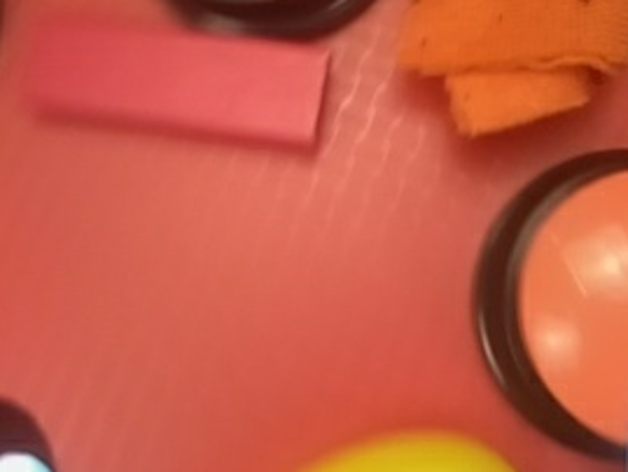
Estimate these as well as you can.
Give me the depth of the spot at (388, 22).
Approx. 24.9 cm

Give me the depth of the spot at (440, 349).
Approx. 23.9 cm

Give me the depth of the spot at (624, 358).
Approx. 20.1 cm

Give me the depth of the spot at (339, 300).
Approx. 24.3 cm

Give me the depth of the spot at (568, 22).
Approx. 20.7 cm

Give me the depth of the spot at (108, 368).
Approx. 24.9 cm

